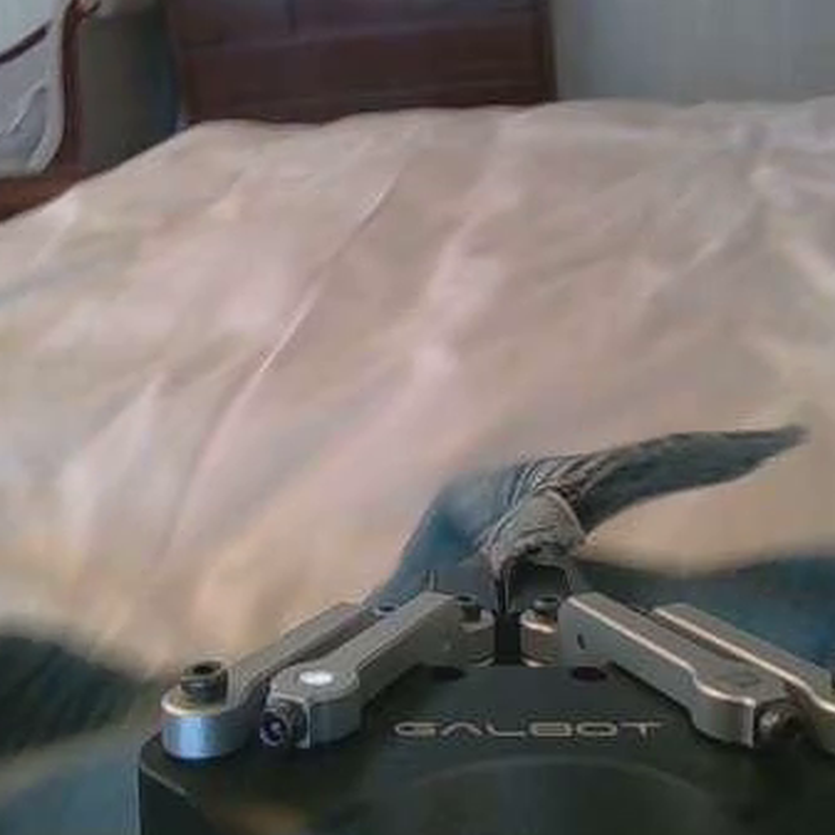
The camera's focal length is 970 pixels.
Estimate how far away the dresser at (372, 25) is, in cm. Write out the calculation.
Actual span: about 112.6 cm
Edge pixels: (172, 42), (547, 11)
Span in pixels = sqrt((547 - 172)^2 + (42 - 11)^2) = 376 px
Distance from the camera = focal length * actual span / span in pixels = 970 * 112.6 / 376 = 290.5 cm
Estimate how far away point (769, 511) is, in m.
0.433
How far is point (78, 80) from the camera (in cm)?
274.2
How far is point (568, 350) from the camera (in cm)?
58.3
